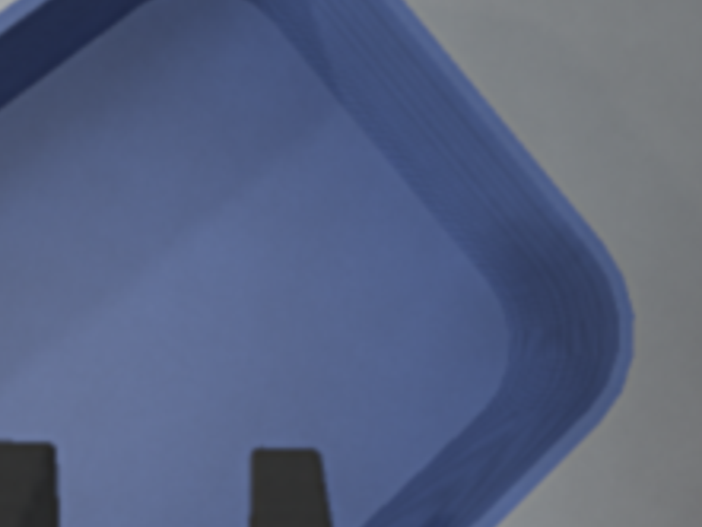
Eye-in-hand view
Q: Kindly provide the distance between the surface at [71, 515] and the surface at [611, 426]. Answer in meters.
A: 0.125 m
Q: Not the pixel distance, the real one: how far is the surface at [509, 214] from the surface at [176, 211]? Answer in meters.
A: 0.069 m
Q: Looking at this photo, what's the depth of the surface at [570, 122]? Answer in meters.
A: 0.244 m
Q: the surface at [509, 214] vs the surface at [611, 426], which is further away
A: the surface at [611, 426]
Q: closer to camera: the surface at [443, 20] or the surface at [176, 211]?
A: the surface at [176, 211]
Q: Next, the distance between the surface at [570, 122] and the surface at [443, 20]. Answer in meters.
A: 0.039 m
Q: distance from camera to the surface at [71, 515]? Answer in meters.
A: 0.189 m
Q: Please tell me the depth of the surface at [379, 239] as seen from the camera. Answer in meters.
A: 0.220 m
